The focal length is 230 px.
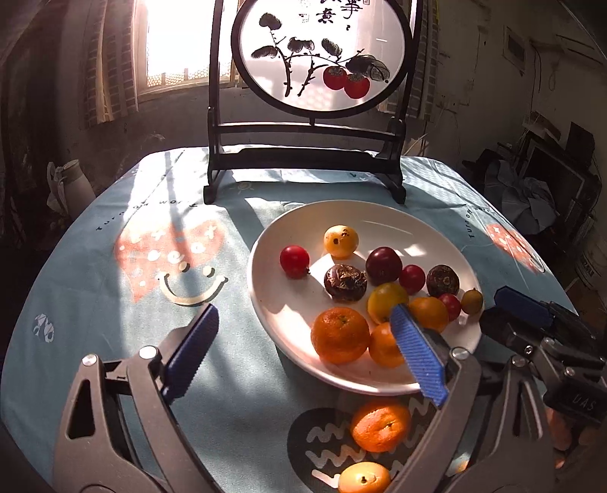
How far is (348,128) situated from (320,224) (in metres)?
0.21

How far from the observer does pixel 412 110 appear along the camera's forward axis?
0.78 meters

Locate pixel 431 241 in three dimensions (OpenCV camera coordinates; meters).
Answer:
(0.176, 0.002, 0.287)

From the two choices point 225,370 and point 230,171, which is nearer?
point 225,370

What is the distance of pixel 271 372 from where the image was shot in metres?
0.17

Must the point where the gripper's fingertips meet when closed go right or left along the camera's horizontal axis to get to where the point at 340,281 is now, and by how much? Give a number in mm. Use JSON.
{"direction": "right", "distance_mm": 35}

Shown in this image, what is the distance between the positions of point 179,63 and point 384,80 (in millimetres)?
908

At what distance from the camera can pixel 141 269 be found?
0.22m

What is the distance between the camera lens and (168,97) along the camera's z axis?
2.457ft

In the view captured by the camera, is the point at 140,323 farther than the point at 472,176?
No

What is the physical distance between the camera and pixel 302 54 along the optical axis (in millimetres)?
296

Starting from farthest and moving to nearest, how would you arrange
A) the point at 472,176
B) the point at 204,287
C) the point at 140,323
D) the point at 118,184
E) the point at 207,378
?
the point at 472,176 → the point at 118,184 → the point at 204,287 → the point at 140,323 → the point at 207,378

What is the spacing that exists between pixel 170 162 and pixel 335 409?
56.6 cm

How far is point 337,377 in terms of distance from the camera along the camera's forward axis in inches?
5.74

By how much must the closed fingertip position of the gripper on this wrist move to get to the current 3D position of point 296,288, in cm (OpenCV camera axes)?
(-0.7, 1.3, 10.2)

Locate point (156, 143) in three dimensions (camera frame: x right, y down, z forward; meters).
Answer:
(-0.627, -0.413, 0.790)

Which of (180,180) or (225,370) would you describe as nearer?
(225,370)

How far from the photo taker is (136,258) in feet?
0.76

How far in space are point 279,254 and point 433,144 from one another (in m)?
1.17

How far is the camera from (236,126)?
0.35m

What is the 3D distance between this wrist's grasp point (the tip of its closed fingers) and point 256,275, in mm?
90

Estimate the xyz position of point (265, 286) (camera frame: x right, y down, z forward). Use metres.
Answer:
(-0.035, 0.043, 0.213)

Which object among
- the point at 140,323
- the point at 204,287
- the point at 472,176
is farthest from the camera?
the point at 472,176

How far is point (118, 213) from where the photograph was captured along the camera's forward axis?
289mm

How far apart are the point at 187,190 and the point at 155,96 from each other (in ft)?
2.59

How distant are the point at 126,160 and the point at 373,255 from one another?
101.6 cm

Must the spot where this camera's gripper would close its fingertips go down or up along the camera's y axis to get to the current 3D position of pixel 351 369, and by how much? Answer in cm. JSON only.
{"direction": "down", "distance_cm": 6.9}
